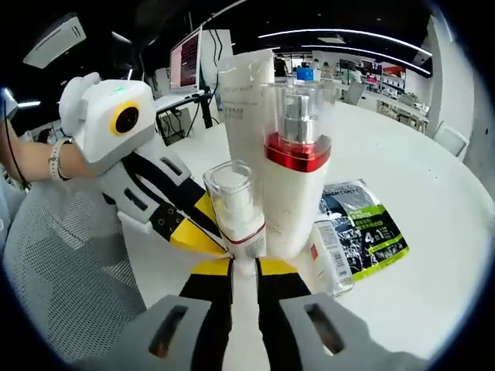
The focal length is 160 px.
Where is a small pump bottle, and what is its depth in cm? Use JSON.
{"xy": [235, 209], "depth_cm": 8.4}
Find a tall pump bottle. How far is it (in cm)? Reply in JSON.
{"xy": [298, 166], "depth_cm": 8.6}
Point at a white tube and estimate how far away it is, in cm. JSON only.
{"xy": [246, 100], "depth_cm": 10.3}
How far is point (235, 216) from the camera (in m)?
0.088
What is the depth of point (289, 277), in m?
0.076
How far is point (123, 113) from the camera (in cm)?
8.2
